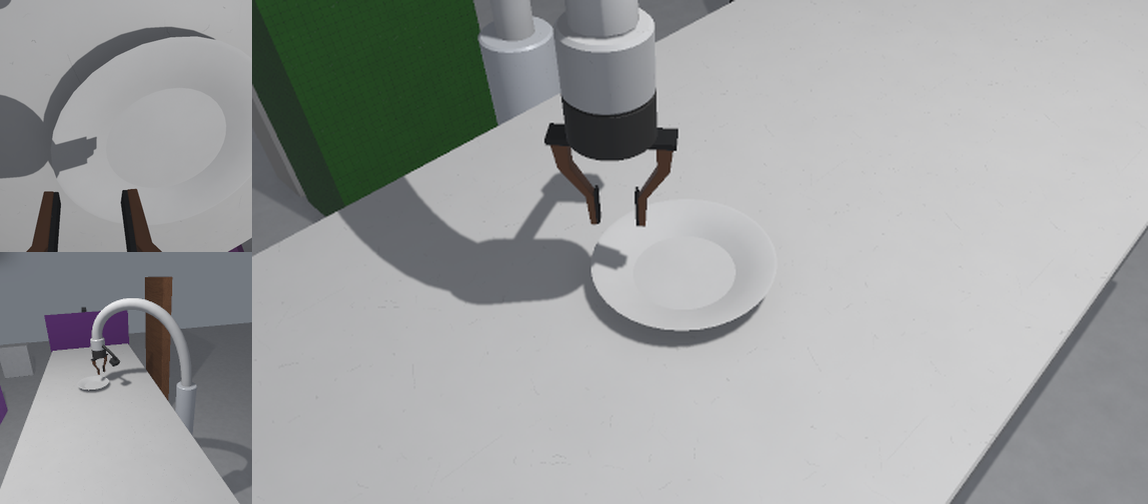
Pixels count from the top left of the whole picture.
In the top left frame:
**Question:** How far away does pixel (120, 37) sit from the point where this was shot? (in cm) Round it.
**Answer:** The camera is 12 cm from pixel (120, 37).

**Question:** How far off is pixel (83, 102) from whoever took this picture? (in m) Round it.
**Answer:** It's about 0.12 m away.

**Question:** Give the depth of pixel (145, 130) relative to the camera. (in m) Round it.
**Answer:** Estimated at 0.15 m.

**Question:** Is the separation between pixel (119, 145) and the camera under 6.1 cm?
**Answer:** No.

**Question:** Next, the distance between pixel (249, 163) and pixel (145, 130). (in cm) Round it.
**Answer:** Around 9 cm, point to point.

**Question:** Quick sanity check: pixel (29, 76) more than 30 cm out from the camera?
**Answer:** No.

